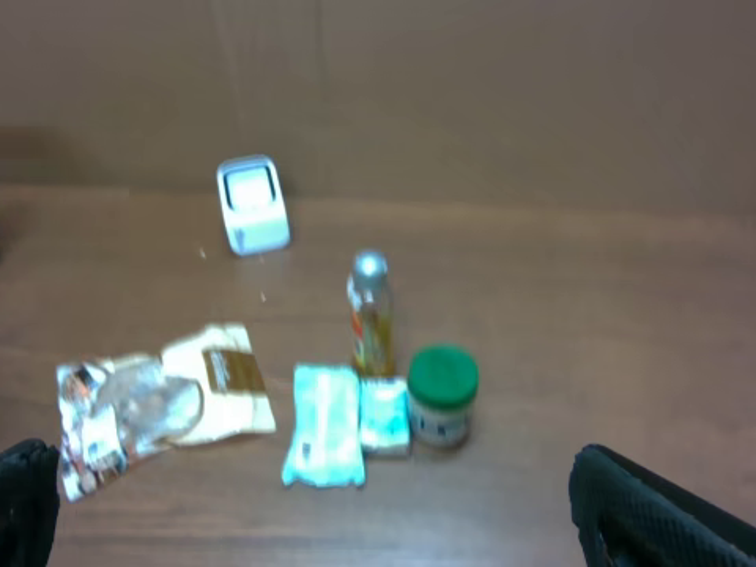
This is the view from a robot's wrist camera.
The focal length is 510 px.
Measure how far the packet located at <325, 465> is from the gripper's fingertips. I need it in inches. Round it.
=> about 17 inches
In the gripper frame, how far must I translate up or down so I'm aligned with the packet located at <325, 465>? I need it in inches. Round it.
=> 12 inches down
